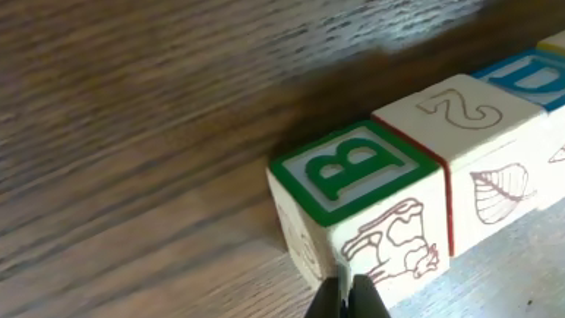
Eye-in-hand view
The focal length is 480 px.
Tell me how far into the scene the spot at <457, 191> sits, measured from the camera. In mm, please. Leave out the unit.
100

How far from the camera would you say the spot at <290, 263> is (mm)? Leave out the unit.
131

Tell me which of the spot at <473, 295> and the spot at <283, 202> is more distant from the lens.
spot at <473, 295>

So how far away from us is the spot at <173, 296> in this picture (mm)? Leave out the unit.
119

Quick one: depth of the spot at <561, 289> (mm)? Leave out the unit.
209

